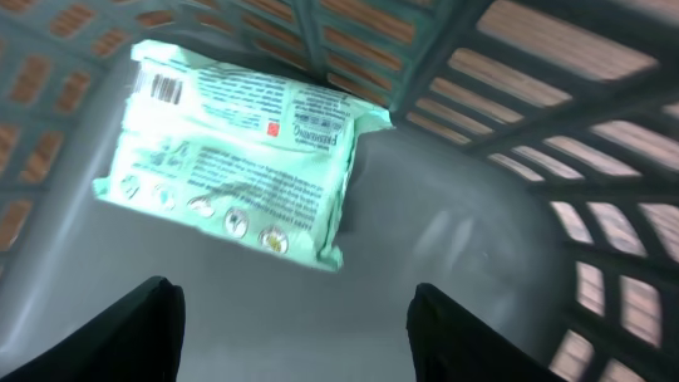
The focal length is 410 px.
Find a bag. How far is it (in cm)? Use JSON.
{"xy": [236, 148], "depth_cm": 18.2}
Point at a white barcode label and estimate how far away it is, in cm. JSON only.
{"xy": [158, 86], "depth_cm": 19.3}
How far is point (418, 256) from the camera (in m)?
0.188
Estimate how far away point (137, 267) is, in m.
0.212
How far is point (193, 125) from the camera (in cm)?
18.8
